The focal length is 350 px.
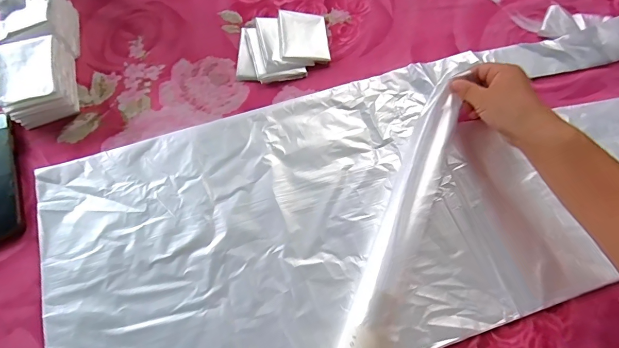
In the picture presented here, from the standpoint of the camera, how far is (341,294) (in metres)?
0.34

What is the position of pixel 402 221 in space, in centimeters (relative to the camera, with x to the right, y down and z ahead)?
(9.1, 4.6, 33.5)

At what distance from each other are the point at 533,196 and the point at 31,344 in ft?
1.71

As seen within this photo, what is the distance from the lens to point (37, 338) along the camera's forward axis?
344mm

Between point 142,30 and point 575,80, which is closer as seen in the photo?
point 575,80

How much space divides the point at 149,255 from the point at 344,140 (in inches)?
9.51

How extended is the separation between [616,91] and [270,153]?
1.411ft

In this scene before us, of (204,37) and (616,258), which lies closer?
(616,258)

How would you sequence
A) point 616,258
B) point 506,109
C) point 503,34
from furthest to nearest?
1. point 503,34
2. point 506,109
3. point 616,258

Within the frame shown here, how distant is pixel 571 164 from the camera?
298 millimetres

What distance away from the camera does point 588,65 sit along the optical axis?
1.400ft

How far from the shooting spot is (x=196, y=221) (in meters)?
0.38

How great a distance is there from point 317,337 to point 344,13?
412 millimetres

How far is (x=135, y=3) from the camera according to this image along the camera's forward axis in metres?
0.50

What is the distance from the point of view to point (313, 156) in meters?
0.40

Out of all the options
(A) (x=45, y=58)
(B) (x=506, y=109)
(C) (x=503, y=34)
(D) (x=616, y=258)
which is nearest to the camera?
(D) (x=616, y=258)

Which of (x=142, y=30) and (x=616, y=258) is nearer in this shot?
(x=616, y=258)

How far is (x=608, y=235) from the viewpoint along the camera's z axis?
11.16 inches

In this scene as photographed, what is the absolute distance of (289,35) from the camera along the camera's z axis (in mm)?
451

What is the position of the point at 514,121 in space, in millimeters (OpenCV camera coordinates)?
(198, -51, 327)

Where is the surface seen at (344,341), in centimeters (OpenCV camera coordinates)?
(3.0, 14.2, 29.7)

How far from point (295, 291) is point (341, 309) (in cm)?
4.8

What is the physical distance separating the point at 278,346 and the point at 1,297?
0.927 feet
